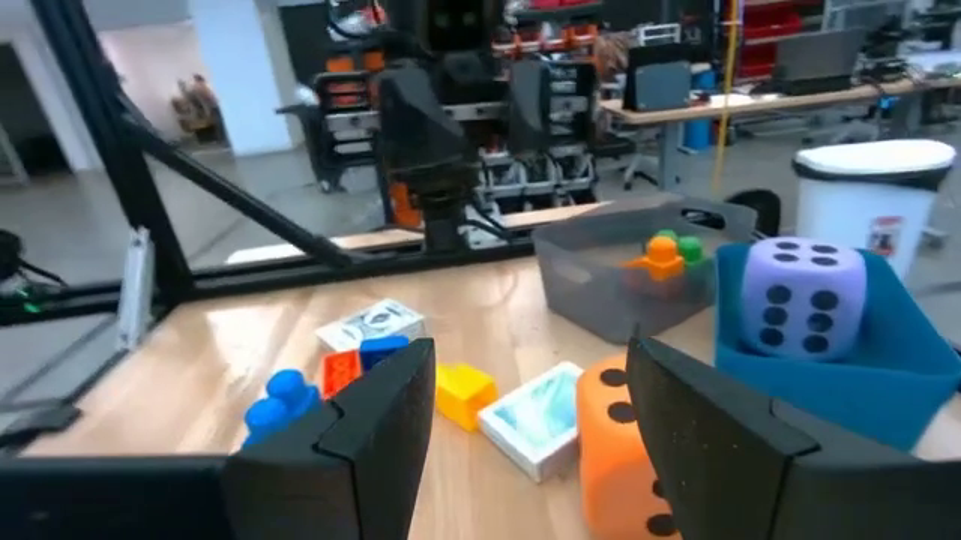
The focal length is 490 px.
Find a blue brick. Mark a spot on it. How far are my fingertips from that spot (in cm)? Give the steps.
Where the fingertips would meet: at (530, 355), depth ≈ 10.9 cm
Blue brick: at (376, 345), depth ≈ 42.9 cm
Ahead = object depth - fingertip depth = 42.9 - 10.9 = 32.0 cm
Right of the fingertips ≈ -10.5 cm
Down from the fingertips ≈ 4.6 cm
Total distance = √(ahead² + right² + down²) = √(32.0² + (-10.5)² + 4.6²) = 34.0 cm
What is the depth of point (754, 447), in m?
0.06
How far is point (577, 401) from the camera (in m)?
0.28
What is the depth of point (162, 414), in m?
0.43
